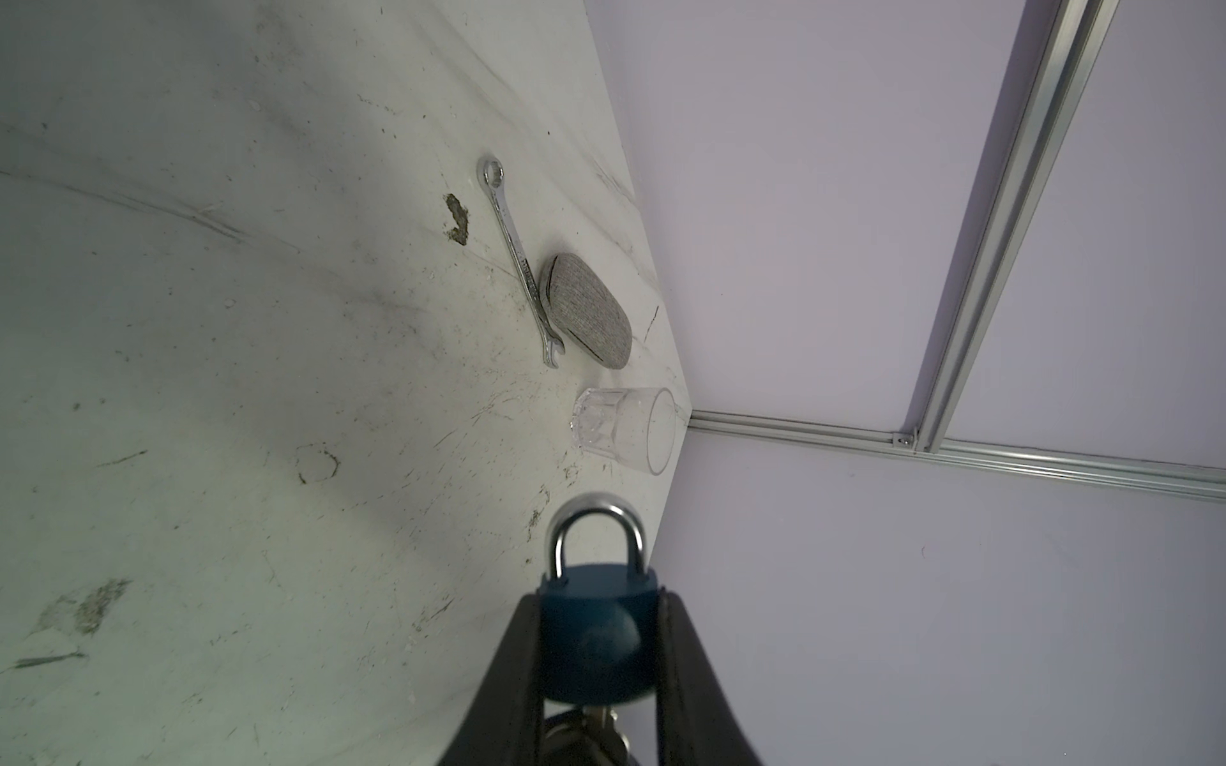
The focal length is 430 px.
Q1. real length of the blue padlock at <597, 599>?
Options: 78 millimeters | 146 millimeters | 42 millimeters
A1. 42 millimeters

Q2. Teleop here, how wide is the blue padlock at <597, 599> so I can set the jaws?
Options: 11 millimeters | 24 millimeters
A2. 24 millimeters

Q3. Camera distance of the blue padlock at <597, 599>?
Options: 53 millimeters | 86 millimeters
A3. 86 millimeters

